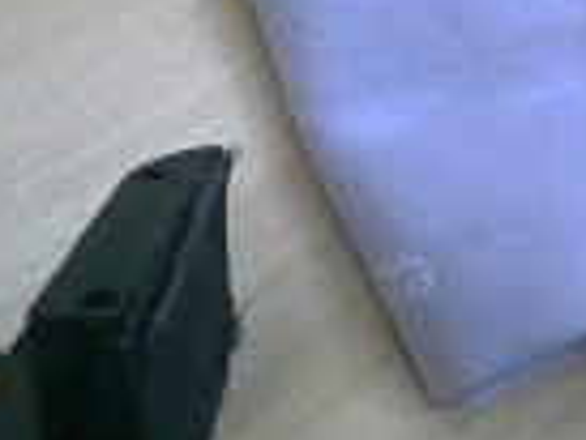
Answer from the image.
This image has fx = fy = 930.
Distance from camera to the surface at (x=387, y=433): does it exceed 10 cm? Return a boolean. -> True
